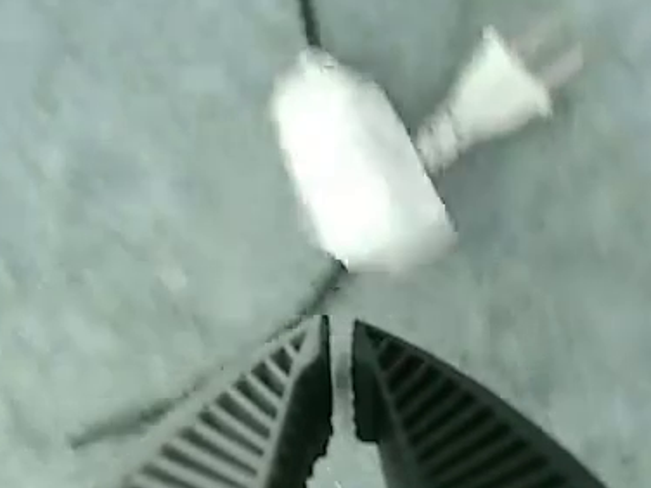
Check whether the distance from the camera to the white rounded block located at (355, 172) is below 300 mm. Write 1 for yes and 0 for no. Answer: 1
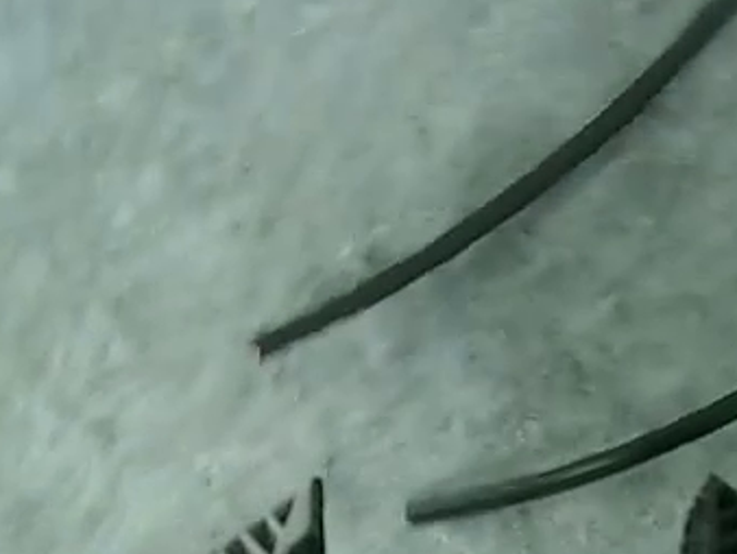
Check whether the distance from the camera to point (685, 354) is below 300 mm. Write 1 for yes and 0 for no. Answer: 1
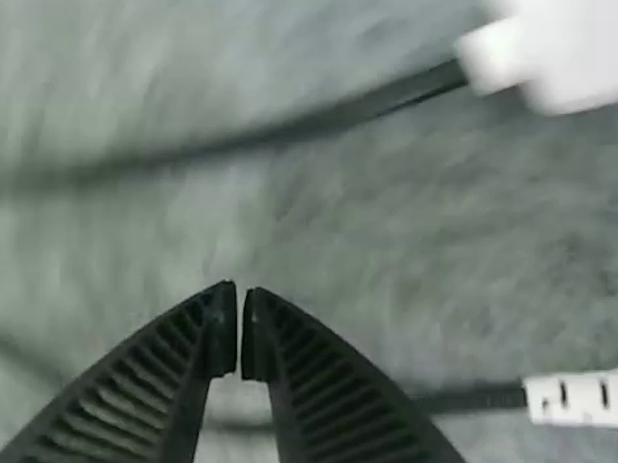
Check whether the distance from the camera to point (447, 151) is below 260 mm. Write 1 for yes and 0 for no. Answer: 1
